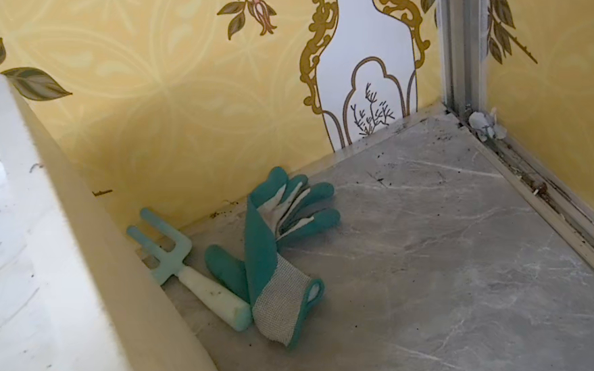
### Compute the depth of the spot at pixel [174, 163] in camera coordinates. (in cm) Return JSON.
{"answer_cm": 53.0}

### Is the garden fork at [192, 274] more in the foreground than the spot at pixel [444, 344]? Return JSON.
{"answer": false}

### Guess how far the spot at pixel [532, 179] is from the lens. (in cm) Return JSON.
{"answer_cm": 47.4}

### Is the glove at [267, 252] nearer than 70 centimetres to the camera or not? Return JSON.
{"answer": true}

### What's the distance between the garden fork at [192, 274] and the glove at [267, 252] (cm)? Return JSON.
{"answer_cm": 9.1}

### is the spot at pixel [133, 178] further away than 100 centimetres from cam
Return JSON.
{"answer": false}

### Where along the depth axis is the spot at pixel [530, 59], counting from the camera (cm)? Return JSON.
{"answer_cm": 46.5}

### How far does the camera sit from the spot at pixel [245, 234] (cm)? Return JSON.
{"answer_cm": 45.4}

